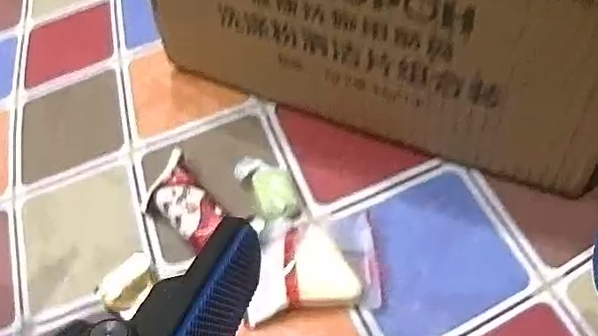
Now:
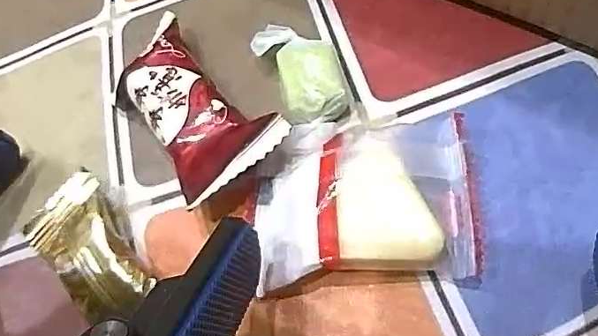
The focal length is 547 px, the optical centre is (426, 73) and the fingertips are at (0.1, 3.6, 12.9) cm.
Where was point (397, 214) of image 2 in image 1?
[333, 271]
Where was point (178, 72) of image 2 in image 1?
[191, 190]
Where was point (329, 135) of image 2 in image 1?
[288, 228]
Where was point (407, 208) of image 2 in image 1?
[339, 268]
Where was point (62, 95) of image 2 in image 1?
[101, 206]
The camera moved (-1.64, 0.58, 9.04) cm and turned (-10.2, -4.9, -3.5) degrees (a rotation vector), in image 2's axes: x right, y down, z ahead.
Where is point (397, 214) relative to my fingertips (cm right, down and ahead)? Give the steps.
Match in image 1: (333, 271)
Lens distortion: too large to triangulate
Estimated depth ≈ 12.8 cm
Right of the camera = (x - centre x) * depth / focal length = (397 - 426) * 12.8 / 547 = -0.7 cm
Down from the camera = (y - centre y) * depth / focal length = (214 - 73) * 12.8 / 547 = 3.3 cm
Offset = (right, down, depth) - fingertips = (-0.7, 3.3, 12.8) - (0.1, 3.6, 12.9) = (-0.8, -0.3, -0.1) cm
Between the fingers? yes
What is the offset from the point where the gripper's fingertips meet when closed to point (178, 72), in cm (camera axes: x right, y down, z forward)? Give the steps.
Match in image 1: (191, 190)
Lens distortion: too large to triangulate
Estimated depth ≈ 13.9 cm
Right of the camera ≈ -6.8 cm
Down from the camera ≈ 0.0 cm
Offset = (right, down, depth) - fingertips = (-6.8, 0.0, 13.9) - (0.1, 3.6, 12.9) = (-6.9, -3.6, 1.0) cm
Between the fingers? no
